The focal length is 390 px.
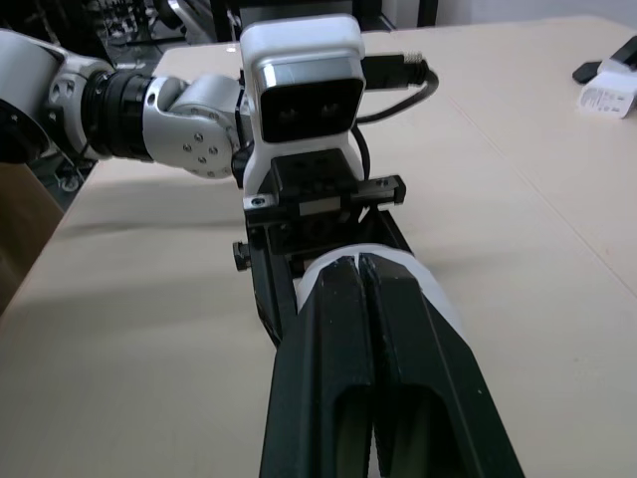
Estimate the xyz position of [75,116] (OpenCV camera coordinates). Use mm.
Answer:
(-152, -76, 234)

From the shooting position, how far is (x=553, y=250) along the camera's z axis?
25.4 cm

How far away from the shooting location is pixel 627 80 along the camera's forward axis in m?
0.366

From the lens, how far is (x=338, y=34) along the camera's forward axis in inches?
4.83

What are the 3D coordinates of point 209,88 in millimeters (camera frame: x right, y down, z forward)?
(-70, -94, 239)

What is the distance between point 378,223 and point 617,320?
160 millimetres

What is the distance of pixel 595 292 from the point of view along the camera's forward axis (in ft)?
0.751

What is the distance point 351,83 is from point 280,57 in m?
0.025

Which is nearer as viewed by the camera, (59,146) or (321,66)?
(321,66)

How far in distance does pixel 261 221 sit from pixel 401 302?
0.093 m

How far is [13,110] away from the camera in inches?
8.85

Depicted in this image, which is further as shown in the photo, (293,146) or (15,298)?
(15,298)

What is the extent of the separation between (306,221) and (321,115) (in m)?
0.042

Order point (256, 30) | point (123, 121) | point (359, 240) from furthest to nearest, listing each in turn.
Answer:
point (123, 121), point (359, 240), point (256, 30)

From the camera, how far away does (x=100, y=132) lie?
0.242m

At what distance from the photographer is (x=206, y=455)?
17.2 centimetres

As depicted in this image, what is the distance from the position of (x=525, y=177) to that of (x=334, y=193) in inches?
9.10

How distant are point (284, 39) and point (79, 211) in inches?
11.57

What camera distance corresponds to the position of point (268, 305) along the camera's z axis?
0.140 metres

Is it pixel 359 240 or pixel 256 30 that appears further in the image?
pixel 359 240

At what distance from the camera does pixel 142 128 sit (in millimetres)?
238

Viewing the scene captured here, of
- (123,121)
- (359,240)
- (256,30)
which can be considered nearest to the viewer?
(256,30)

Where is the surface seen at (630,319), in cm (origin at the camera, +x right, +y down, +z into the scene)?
(17.6, 4.6, 21.3)
